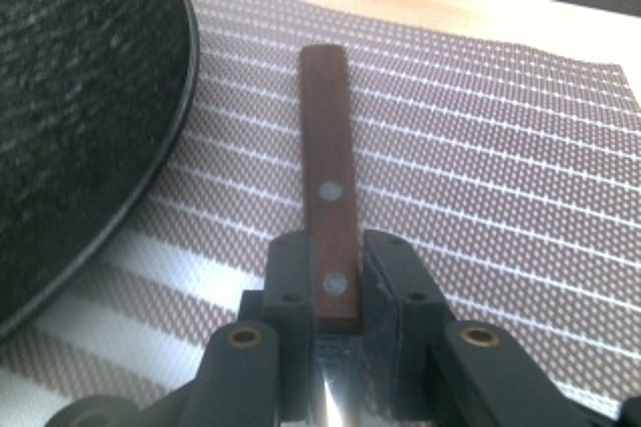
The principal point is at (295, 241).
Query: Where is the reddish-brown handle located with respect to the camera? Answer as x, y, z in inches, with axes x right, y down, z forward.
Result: (0.3, -1.7, 4.8)
